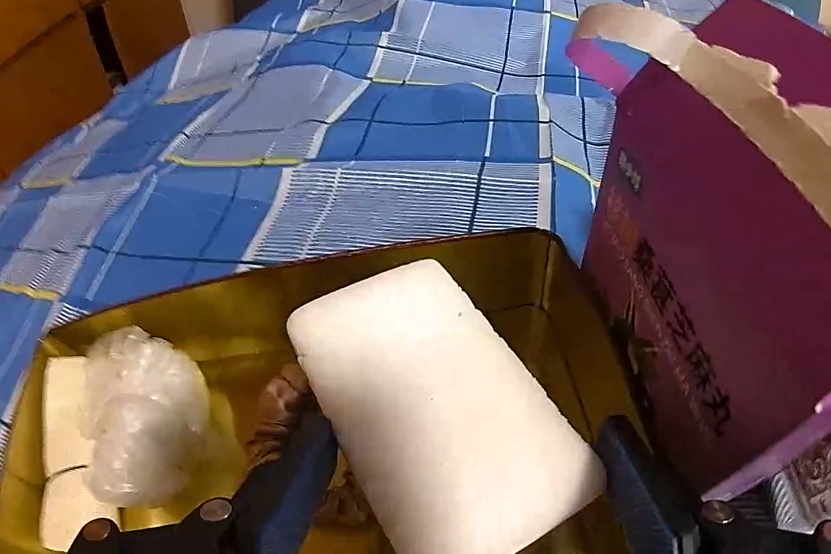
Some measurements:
In a mirrored, selfie-style preview of this shot, which way from the white foam block near (440, 410) is the scrunchie: left or right?

Right

If a flash went off at the camera, which object would its light reach first, the scrunchie or the white foam block near (440, 410)?

The white foam block

If I drag the scrunchie straight toward the white foam block near (440, 410), which way does it move in the image, left or right?

Right

